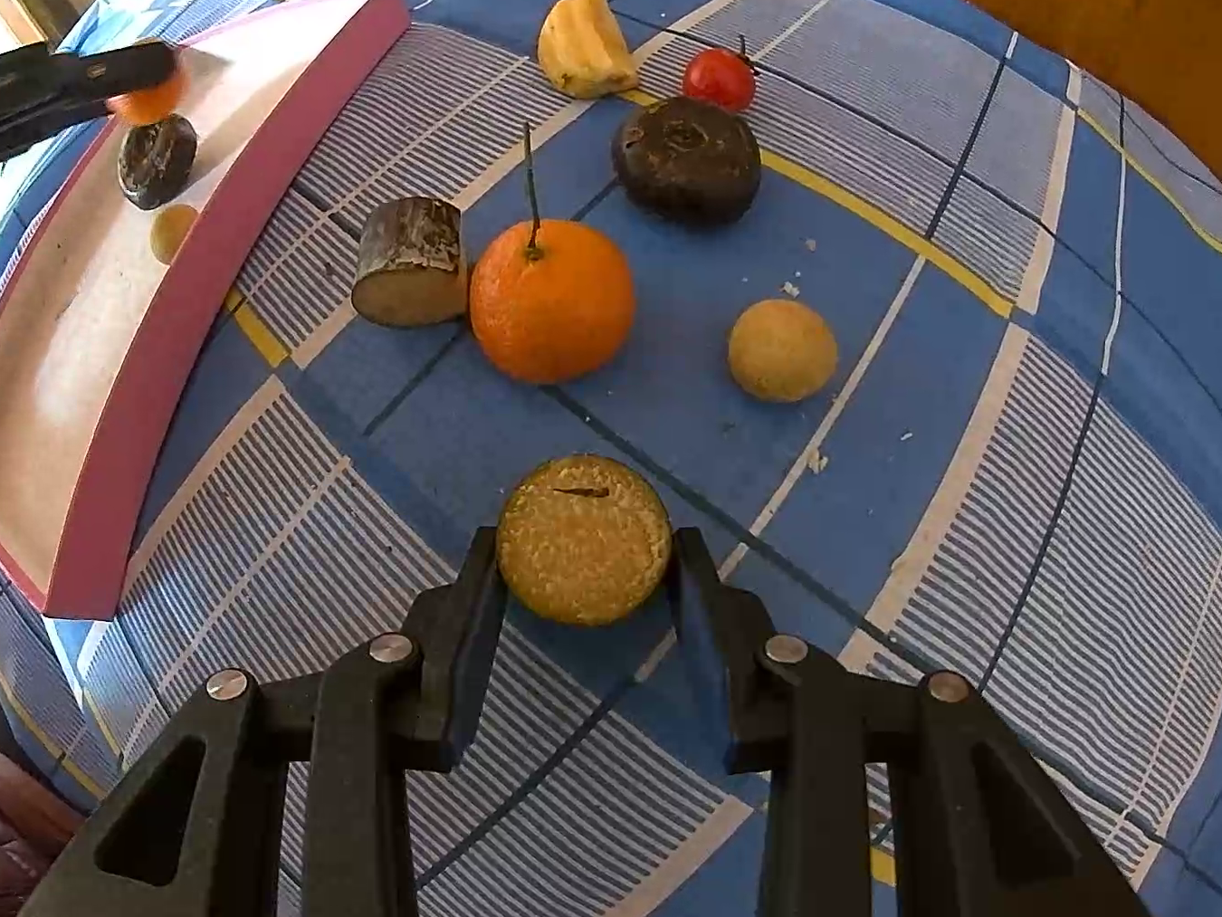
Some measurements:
Between the cut tan-faced fruit at (580, 528) and the dark fruit at (686, 160), the one that comes first in depth is the cut tan-faced fruit.
The cut tan-faced fruit at (580, 528) is roughly 3.3 centimeters across.
The tan ball at (781, 344) is at a depth of 12.5 centimeters.
